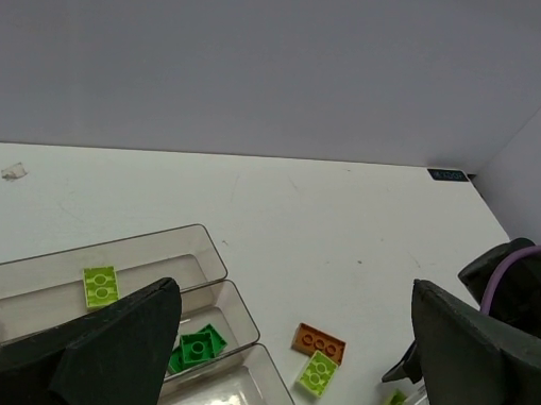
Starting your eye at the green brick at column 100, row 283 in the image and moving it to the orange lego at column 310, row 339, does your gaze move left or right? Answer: Right.
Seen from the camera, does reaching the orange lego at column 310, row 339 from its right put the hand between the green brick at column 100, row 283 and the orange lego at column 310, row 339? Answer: No.
